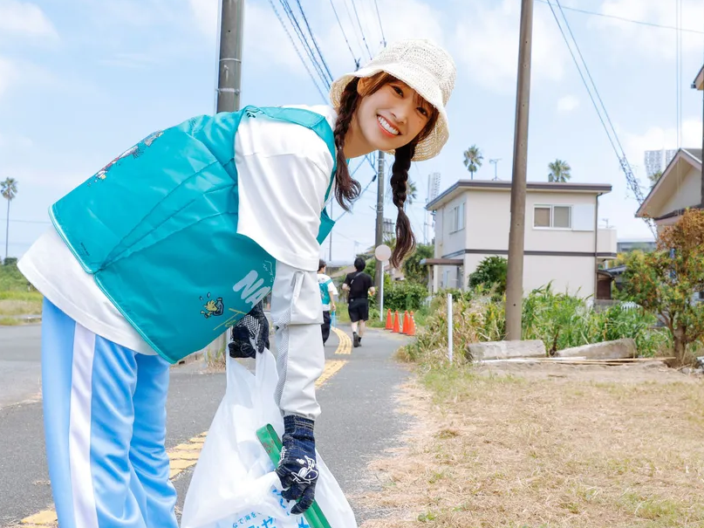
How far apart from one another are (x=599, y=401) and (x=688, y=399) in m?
0.88

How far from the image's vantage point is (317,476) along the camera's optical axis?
203 cm

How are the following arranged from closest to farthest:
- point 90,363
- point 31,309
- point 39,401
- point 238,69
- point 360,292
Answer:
point 90,363
point 39,401
point 238,69
point 360,292
point 31,309

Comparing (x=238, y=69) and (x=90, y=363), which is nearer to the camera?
(x=90, y=363)

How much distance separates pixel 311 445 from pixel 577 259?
34613 millimetres

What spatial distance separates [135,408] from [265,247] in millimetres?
685

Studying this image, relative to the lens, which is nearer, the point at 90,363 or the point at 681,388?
the point at 90,363

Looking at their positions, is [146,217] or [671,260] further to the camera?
[671,260]

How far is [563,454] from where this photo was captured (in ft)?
16.6

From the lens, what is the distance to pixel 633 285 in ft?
38.2

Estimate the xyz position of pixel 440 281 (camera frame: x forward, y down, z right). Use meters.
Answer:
(40.29, 0.84, 4.22)

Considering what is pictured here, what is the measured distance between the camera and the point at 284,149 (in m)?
2.00

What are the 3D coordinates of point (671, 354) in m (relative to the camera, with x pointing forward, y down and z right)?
(11.98, 1.30, 4.56)

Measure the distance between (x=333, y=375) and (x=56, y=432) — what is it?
29.0ft

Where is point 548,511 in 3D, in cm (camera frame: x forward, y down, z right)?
(368, 110, 87)

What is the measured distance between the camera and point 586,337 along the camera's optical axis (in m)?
12.9

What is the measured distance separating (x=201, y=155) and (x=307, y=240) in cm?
34

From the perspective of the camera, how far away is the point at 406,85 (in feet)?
7.28

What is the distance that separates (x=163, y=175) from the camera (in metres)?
2.05

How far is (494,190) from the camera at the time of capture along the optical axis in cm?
3573

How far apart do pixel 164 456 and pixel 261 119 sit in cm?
102

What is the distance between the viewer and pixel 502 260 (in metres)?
33.8

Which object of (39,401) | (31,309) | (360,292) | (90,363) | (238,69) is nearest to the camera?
(90,363)
